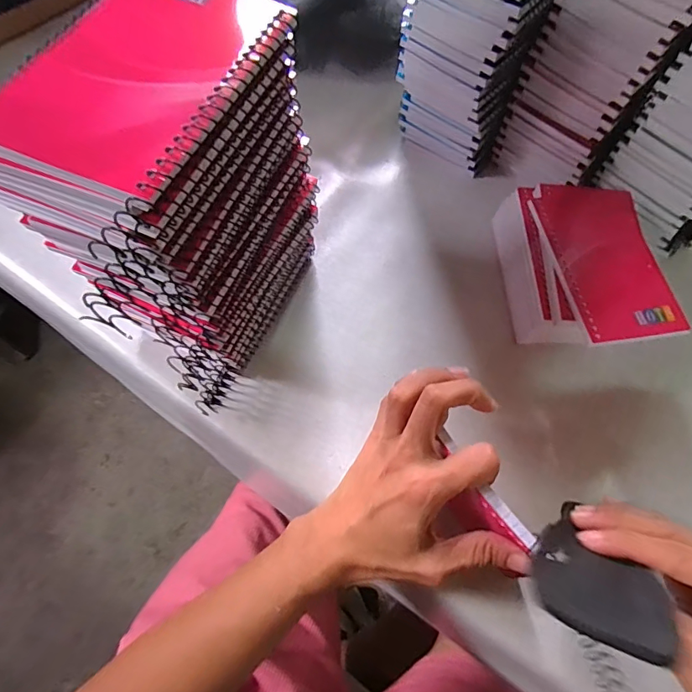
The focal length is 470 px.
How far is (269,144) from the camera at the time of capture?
0.250 meters

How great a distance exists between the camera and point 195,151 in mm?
185

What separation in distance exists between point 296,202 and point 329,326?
0.113 meters

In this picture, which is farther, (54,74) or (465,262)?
(465,262)

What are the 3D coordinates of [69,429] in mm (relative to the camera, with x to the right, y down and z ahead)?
(-638, 190, 1124)

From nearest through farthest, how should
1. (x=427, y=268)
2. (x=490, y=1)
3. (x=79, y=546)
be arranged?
(x=490, y=1), (x=427, y=268), (x=79, y=546)

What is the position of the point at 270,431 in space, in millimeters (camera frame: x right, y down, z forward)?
(-55, 62, 355)

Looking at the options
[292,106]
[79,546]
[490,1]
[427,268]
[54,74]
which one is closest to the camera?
[54,74]

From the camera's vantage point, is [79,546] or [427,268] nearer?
[427,268]

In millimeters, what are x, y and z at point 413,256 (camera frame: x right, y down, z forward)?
(62, -83, 424)

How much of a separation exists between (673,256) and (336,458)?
364 mm

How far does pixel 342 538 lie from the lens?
0.282m

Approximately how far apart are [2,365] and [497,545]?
1248 millimetres

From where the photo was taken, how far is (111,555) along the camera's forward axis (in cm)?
105.9

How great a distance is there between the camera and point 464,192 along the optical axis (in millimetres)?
458

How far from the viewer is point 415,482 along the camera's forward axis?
265 mm

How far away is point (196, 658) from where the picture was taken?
10.95 inches

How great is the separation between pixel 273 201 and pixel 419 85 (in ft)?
0.761

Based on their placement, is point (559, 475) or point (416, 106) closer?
point (559, 475)

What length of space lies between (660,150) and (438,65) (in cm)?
19.6

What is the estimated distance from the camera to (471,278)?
0.420m

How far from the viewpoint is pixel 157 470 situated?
1.101 m

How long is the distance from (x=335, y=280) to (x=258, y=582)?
23.3 centimetres
